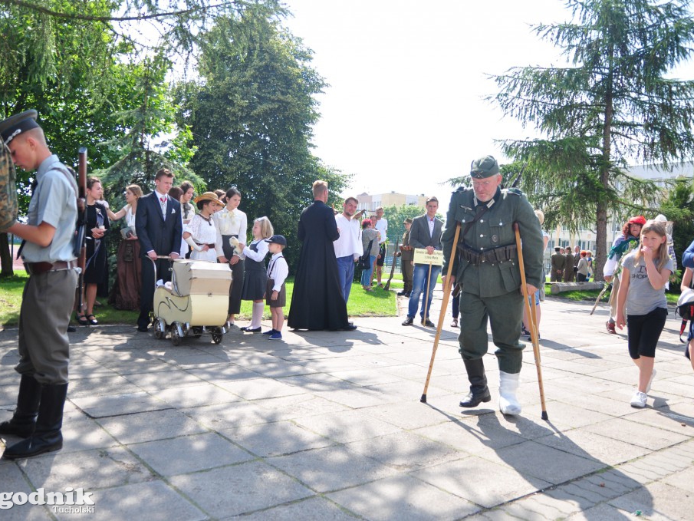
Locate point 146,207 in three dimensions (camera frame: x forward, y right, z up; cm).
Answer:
(842, -284, 75)

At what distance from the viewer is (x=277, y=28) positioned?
8793 millimetres

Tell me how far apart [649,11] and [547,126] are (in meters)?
5.77

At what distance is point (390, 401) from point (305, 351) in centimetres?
252

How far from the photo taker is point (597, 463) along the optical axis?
13.3 ft

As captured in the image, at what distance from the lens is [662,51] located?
23.6 metres

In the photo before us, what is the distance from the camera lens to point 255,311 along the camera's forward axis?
910cm

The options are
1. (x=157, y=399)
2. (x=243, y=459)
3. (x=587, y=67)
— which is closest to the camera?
(x=243, y=459)

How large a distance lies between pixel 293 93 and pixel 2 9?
26.6 metres

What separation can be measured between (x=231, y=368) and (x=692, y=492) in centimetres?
432

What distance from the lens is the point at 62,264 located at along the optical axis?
12.6 ft

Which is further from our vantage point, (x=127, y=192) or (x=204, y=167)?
(x=204, y=167)

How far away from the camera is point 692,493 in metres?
3.65

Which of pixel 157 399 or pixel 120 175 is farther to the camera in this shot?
pixel 120 175

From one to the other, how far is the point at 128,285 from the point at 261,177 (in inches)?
931

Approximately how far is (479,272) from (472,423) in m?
1.31

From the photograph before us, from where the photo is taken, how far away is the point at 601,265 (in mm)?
24155

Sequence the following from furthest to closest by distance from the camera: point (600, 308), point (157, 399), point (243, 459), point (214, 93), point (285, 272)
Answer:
point (214, 93), point (600, 308), point (285, 272), point (157, 399), point (243, 459)

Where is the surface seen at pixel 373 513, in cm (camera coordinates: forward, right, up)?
(310, 14, -132)

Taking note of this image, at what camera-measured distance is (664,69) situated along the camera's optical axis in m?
23.9

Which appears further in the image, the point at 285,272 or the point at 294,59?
the point at 294,59

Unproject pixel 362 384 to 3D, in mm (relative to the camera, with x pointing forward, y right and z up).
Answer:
(5964, 154, -1248)

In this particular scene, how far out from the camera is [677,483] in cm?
381
